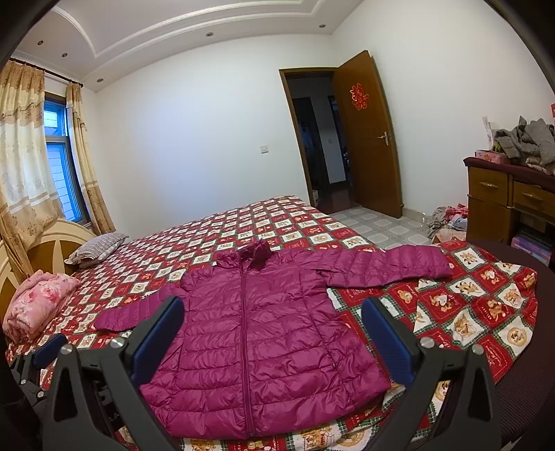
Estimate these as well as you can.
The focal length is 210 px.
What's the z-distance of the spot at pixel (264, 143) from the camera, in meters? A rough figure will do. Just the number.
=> 2.52
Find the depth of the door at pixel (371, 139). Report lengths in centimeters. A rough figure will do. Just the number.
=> 230
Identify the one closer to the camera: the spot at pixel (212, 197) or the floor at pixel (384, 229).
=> floor at pixel (384, 229)
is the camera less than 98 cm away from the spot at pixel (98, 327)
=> Yes.
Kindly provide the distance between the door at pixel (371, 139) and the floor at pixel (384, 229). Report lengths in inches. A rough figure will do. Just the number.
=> 46
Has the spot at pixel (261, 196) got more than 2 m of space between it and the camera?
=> Yes.
